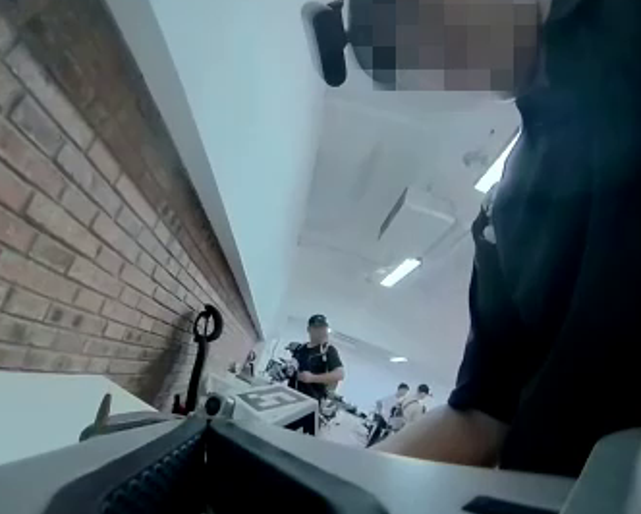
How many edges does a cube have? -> 12 edges
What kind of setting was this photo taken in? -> It was taken indoors, in a room with several people in it.
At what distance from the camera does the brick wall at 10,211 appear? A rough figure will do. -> approximately 1 foot
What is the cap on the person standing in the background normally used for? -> It is worn on the head to shade the eyes and face.
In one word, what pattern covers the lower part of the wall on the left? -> Brick
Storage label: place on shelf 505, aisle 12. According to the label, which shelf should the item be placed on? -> Shelf 505
